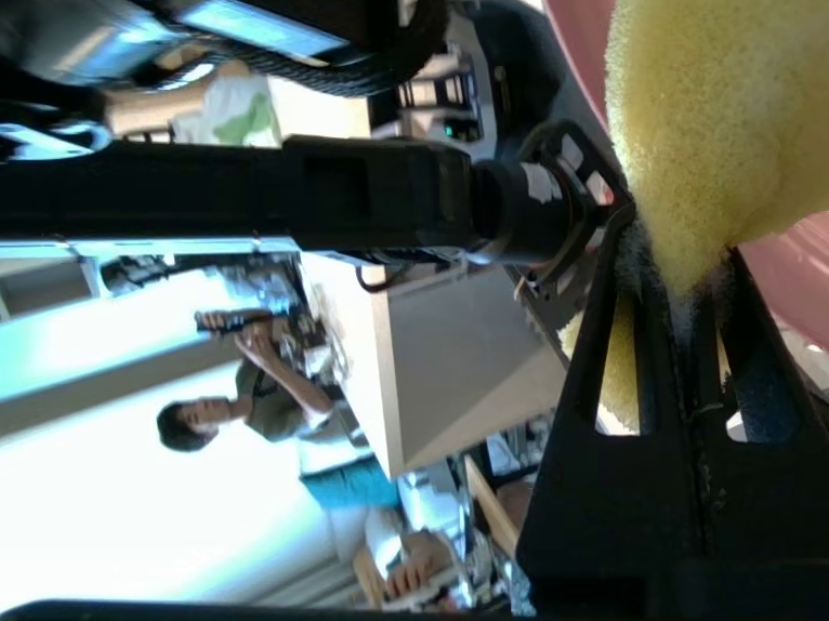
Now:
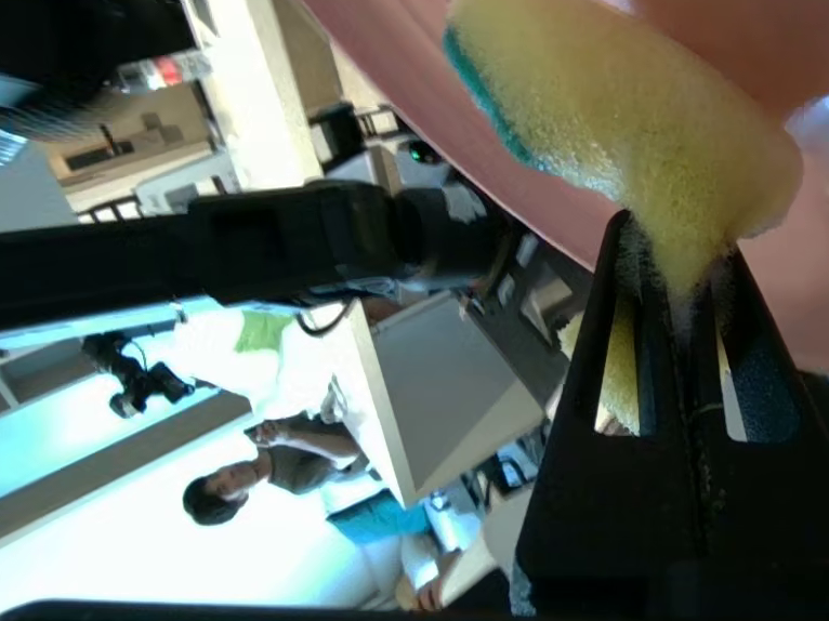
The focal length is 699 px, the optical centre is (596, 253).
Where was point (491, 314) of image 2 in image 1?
[546, 298]
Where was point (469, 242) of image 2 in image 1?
[542, 224]
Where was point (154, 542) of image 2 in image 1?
[126, 478]
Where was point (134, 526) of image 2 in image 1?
[107, 456]
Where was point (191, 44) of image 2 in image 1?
out of view
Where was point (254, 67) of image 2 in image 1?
hidden
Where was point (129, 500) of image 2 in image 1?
[106, 429]
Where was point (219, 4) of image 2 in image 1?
out of view
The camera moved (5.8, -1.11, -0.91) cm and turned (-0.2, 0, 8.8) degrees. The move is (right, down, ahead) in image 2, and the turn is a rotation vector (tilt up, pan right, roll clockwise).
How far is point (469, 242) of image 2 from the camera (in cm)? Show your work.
In image 1: (542, 224)
Lens distortion: small
Corrected for the turn = (542, 224) rotated by (0.2, 0, -8.8) degrees = (538, 230)
Disparity in x = 538 − 469 = 69 px
Pixels from centre = 538 − 596 = -58 px
Depth = (focal length × move right − pixels from centre × move ahead) / disparity = (699 × 5.8 − (-58) × (-0.91)) / 69 = (4054.2 − 52.78) / 69 = 4001.42 / 69 = 58.0 cm
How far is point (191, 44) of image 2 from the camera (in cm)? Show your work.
In image 1: out of view, so can't triangulate
Depth by eye ≈ 121.9 cm
